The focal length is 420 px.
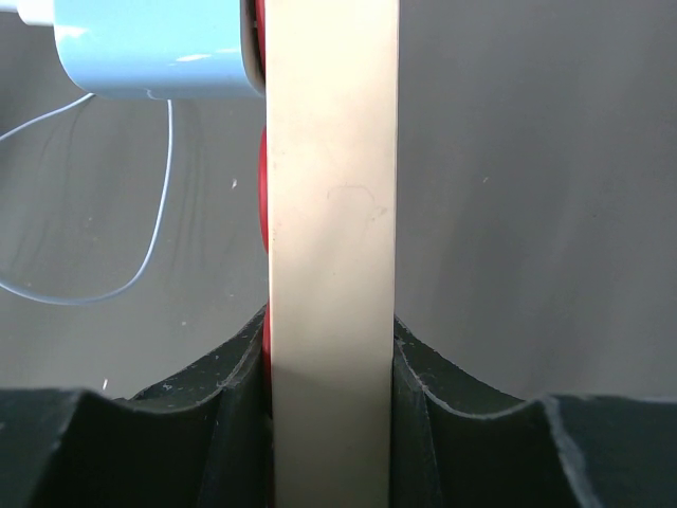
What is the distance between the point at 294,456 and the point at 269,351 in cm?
2.6

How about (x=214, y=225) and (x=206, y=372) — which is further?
(x=214, y=225)

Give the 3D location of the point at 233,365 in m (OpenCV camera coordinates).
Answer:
(-0.023, 0.024, 0.091)

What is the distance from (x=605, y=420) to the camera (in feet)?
0.107

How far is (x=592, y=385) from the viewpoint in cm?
19.2

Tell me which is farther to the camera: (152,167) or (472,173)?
(152,167)

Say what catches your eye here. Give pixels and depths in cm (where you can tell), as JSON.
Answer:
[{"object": "blue plug", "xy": [148, 48], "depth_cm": 8.9}, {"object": "thin pale cable", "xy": [167, 169]}, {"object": "beige socket strip", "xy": [331, 191], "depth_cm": 9.0}]

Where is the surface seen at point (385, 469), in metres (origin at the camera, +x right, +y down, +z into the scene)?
(0.011, 0.051, 0.099)

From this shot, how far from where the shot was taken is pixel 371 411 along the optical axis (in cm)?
9.6

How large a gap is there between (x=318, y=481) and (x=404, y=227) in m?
0.167

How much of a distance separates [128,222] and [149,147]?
65 mm

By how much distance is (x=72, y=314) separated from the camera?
0.349m

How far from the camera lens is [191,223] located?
0.312 m

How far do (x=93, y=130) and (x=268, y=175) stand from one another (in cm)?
37.2

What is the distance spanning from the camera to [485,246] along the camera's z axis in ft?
0.731

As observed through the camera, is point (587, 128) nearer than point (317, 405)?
No

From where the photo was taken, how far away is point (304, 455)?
0.098 m

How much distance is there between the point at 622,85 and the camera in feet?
0.684
